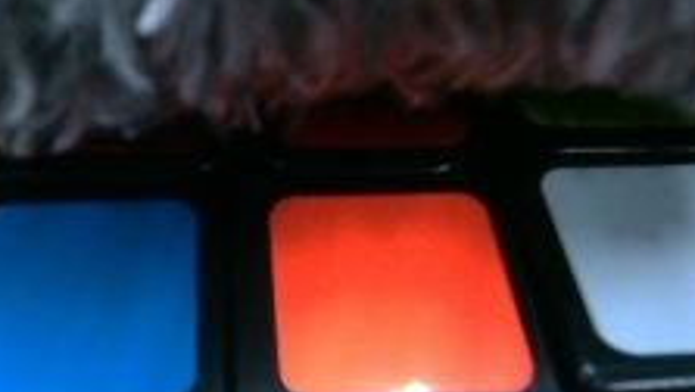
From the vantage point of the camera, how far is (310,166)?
0.204ft

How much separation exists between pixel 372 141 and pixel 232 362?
25mm

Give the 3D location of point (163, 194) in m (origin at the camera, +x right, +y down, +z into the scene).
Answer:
(-0.016, 0.000, 0.059)

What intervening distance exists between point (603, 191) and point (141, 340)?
41 millimetres

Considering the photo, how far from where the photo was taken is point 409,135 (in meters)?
0.065

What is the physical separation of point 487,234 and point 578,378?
0.014 meters

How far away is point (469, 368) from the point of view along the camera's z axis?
0.053m

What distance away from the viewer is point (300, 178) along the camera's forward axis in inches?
2.41

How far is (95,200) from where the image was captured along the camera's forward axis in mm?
58

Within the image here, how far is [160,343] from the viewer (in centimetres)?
5.1

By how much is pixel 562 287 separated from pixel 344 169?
0.021 m

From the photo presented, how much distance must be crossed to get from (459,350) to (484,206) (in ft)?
0.046

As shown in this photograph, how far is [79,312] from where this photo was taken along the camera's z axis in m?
0.052

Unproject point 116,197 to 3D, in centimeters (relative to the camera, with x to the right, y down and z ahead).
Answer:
(-2.1, 0.0, 5.8)

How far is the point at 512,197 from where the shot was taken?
6.2 centimetres

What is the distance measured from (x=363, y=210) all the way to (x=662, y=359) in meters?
0.026

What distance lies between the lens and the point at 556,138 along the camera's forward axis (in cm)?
6.6

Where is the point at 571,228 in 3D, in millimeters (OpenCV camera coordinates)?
(19, 3, 60)
